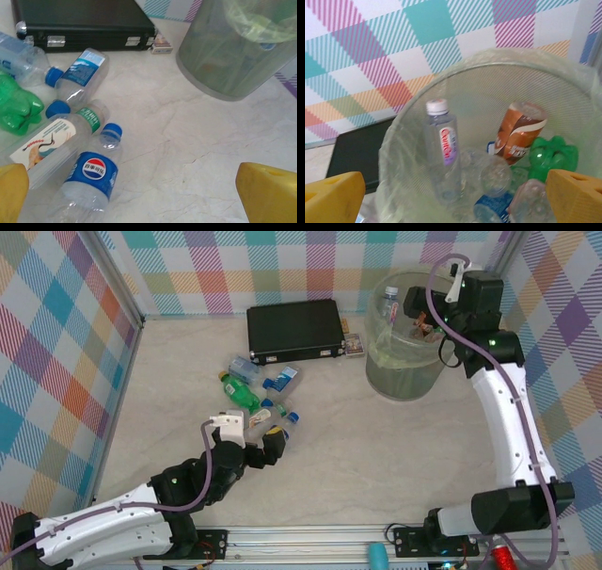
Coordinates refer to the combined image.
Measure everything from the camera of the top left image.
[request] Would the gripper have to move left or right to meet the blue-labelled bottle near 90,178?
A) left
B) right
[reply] A
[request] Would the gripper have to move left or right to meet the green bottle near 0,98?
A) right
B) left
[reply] B
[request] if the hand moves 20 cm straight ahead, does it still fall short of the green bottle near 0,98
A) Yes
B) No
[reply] B
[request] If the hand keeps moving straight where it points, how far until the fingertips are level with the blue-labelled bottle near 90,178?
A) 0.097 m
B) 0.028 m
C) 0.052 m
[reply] A
